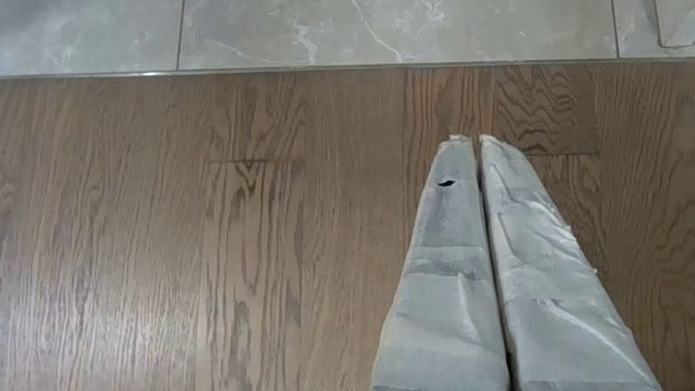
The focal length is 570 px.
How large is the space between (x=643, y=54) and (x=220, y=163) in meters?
0.59

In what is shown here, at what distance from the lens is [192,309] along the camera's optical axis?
74.1 cm

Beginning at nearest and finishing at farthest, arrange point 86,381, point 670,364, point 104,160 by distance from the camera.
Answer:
point 670,364 < point 86,381 < point 104,160

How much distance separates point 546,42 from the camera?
74.9 centimetres

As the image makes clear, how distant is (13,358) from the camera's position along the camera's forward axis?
76.8cm

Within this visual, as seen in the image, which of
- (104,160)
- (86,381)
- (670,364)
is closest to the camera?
(670,364)

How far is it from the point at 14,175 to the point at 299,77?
39.9 cm

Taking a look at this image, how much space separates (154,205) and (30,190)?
0.563 ft

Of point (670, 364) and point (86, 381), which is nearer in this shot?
point (670, 364)

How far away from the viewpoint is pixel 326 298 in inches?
28.31

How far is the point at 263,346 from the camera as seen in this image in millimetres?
717

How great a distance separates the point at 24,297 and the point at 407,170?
1.672 ft

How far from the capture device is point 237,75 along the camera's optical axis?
2.641 ft

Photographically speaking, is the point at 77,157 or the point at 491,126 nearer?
the point at 491,126

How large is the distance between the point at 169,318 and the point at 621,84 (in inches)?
25.97

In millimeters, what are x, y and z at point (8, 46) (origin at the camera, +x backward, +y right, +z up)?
(-866, -473, 211)

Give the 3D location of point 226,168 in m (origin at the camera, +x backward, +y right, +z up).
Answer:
(-0.776, -0.155, 0.035)

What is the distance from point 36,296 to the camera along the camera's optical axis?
0.78 meters

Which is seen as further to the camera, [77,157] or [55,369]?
[77,157]

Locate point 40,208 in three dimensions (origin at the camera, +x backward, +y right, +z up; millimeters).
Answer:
(-802, -396, -16)

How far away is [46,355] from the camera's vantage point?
2.491 ft

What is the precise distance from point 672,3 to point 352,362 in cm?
61.4

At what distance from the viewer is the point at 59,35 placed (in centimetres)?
85.8
